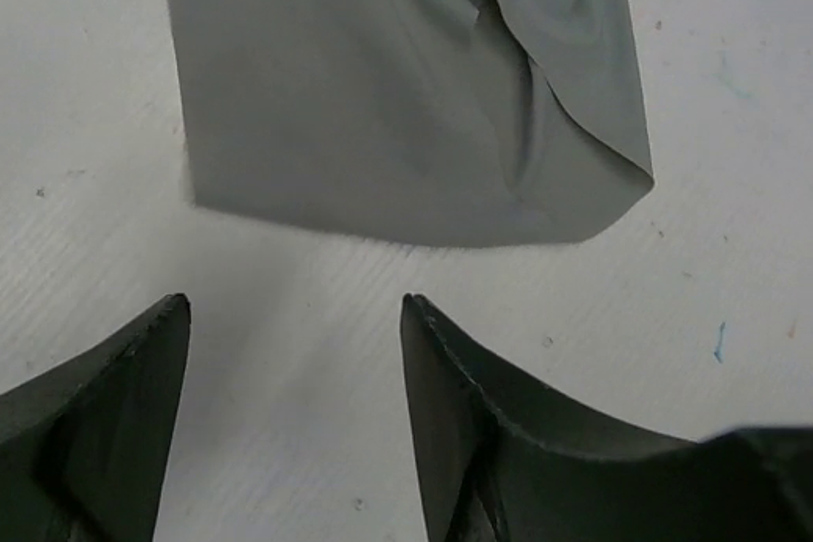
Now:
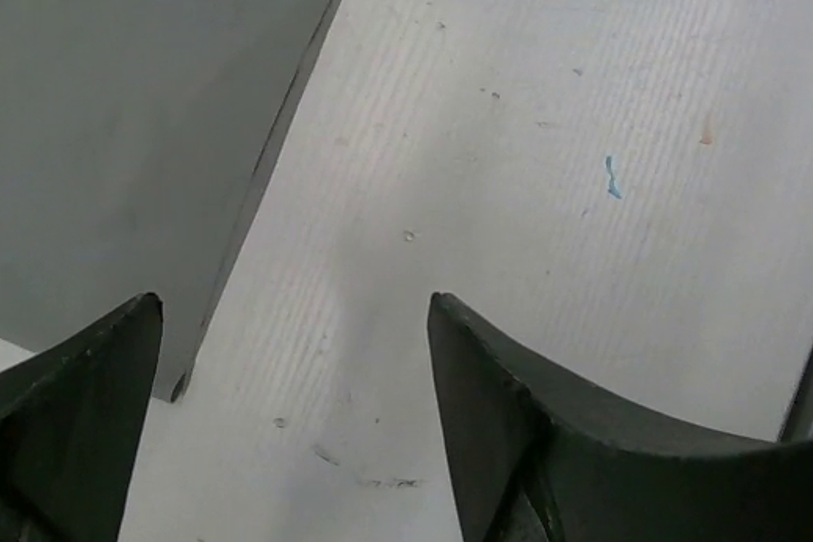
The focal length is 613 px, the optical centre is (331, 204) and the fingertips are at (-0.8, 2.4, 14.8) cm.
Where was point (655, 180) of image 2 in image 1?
[748, 356]
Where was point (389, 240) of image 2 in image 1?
[529, 343]
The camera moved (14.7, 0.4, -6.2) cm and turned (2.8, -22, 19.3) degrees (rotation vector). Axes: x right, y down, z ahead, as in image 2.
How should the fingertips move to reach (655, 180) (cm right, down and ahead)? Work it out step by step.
Match in image 1: (748, 356)
Lens distortion: small
Without the rotation = (748, 356) rotated by (-2.8, 22, -19.3) degrees = (1310, 196)
Parallax in x = 1310 - 655 = 655 px
Pixels from centre = 1310 - 331 = 979 px
Depth = (focal length · move right - pixels from centre · move ahead) / parallax = (613 · 14.7 - 979 · (-6.2)) / 655 = (9011.1 - (-6069.8)) / 655 = 15080.9 / 655 = 23.0 cm
Right of the camera = (x - centre x) · depth / focal length = (655 - 331) · 23.0 / 613 = 12.2 cm
Down from the camera = (y - centre y) · depth / focal length = (180 - 204) · 23.0 / 613 = -0.9 cm
Offset = (right, down, depth) - fingertips = (12.2, -0.9, 23.0) - (-0.8, 2.4, 14.8) = (13.0, -3.3, 8.2) cm
Would the fingertips close on that exact spot? no
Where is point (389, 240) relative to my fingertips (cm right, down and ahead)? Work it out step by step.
Match in image 1: (529, 343)
Lens distortion: small
Without the rotation = (529, 343) rotated by (-2.8, 22, -19.3) degrees = (899, 274)
Parallax in x = 899 - 389 = 510 px
Pixels from centre = 899 - 331 = 568 px
Depth = (focal length · move right - pixels from centre · move ahead) / parallax = (613 · 14.7 - 568 · (-6.2)) / 510 = (9011.1 - (-3521.6)) / 510 = 12532.7 / 510 = 24.6 cm
Right of the camera = (x - centre x) · depth / focal length = (389 - 331) · 24.6 / 613 = 2.3 cm
Down from the camera = (y - centre y) · depth / focal length = (240 - 204) · 24.6 / 613 = 1.4 cm
Offset = (right, down, depth) - fingertips = (2.3, 1.4, 24.6) - (-0.8, 2.4, 14.8) = (3.1, -1.0, 9.8) cm
Would the fingertips close on that exact spot? no
